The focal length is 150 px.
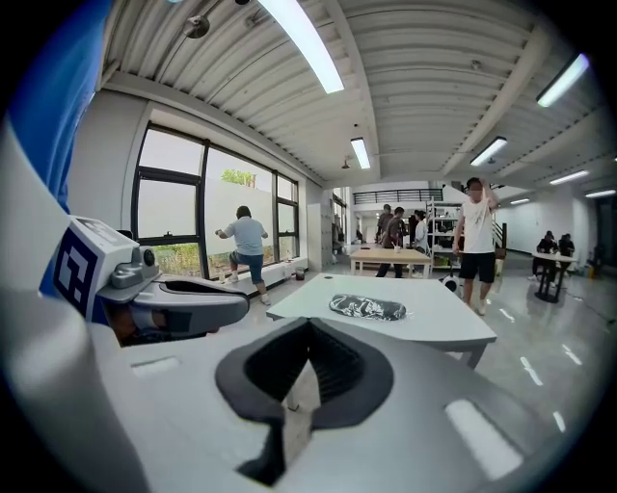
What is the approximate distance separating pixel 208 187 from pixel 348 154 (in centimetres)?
303.9

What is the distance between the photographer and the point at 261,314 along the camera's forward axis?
74.73 inches

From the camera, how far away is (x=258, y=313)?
1.911 m

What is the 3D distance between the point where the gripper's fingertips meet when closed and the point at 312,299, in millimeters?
568

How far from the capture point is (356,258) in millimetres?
1816

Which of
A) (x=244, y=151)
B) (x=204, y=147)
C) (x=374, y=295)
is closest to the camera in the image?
(x=374, y=295)

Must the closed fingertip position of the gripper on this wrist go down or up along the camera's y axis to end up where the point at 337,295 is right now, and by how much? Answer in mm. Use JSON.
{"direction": "down", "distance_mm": 157}

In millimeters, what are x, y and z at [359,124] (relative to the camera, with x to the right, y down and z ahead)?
(854, -2092, 1985)

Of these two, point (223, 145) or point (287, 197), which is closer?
point (223, 145)

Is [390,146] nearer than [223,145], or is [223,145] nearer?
[223,145]

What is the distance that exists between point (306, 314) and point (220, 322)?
1.507 feet

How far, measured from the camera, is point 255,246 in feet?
6.604

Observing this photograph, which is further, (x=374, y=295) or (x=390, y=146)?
(x=390, y=146)

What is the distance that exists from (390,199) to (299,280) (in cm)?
477.3

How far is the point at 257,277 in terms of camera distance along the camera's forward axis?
214.5cm

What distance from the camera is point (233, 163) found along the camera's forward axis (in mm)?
2261

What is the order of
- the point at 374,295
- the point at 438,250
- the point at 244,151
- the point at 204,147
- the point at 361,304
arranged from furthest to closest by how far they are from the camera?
the point at 438,250 → the point at 244,151 → the point at 204,147 → the point at 374,295 → the point at 361,304

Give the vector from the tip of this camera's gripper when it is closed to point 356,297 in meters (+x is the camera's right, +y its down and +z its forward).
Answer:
(0.197, 0.154, 0.450)

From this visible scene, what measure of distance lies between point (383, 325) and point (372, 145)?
326.2 centimetres

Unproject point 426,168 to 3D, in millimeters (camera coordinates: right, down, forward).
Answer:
(3426, -2291, 3243)

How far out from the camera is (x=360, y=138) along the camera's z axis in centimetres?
193.4

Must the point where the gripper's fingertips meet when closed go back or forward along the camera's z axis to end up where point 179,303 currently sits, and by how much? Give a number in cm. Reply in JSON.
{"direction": "back", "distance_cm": 2.3}

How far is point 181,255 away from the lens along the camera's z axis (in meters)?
1.625

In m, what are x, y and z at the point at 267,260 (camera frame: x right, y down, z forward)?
(-0.942, 0.323, 3.185)

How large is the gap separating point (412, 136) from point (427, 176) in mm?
2109

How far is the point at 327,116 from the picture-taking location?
1.824 meters

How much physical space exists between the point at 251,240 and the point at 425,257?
2324 millimetres
